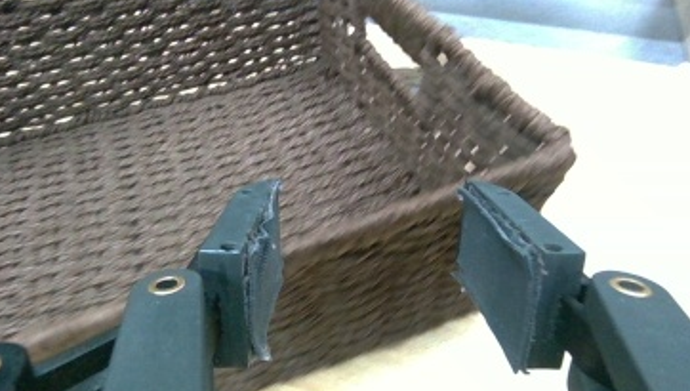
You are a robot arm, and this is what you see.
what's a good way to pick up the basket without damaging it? grip it gently by its rim or handle and lift slowly so the weave doesn't get crushed.
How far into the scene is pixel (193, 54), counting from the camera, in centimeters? 32.6
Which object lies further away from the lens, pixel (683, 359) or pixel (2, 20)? pixel (2, 20)
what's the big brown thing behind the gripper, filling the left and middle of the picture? a woven basket
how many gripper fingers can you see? there are two gripper fingers in view.
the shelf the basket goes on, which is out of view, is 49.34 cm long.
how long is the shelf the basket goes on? the shelf is 49.34 cm long.
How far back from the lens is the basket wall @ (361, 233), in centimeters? 15.3
